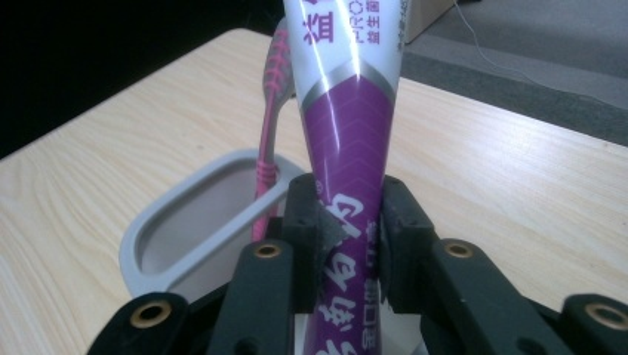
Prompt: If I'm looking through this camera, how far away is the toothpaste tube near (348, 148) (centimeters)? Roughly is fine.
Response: 8 cm.

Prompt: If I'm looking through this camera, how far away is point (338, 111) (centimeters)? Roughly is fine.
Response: 8 cm.

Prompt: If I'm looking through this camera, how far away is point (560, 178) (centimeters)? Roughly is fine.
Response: 25 cm.

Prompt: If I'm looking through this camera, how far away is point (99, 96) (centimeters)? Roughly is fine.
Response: 50 cm.

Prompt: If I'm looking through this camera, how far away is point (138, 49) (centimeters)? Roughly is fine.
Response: 52 cm.

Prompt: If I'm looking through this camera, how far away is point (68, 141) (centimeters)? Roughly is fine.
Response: 36 cm.

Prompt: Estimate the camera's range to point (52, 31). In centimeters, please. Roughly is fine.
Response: 43 cm.

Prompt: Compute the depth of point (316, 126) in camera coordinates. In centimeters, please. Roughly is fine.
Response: 8 cm.

